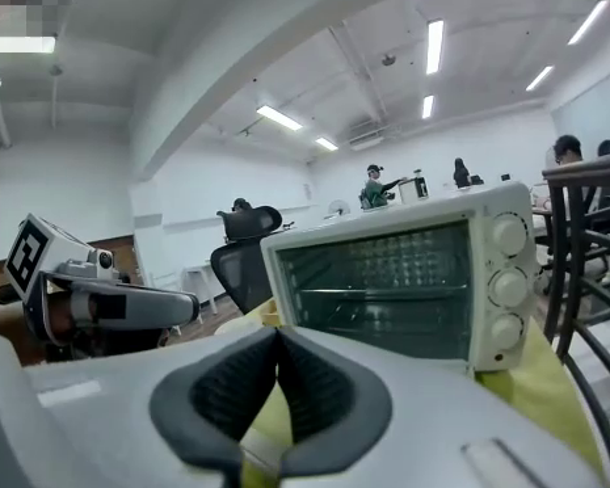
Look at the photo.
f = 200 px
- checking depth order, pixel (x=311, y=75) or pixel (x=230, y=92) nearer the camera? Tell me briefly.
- Pixel (x=230, y=92), I think.
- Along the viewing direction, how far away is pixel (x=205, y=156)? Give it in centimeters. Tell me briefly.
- 315 cm from the camera.
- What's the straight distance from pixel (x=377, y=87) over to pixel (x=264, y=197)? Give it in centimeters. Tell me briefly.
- 345 cm
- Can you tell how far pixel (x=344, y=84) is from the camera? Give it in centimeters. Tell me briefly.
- Roughly 308 cm.
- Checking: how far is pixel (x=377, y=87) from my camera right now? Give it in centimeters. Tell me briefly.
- Close to 331 cm.
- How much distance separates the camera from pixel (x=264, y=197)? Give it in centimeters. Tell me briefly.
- It's 447 cm away.
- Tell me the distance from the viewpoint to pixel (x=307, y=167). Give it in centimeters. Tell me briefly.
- Close to 593 cm.
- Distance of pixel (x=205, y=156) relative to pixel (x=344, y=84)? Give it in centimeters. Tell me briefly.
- Approximately 296 cm.
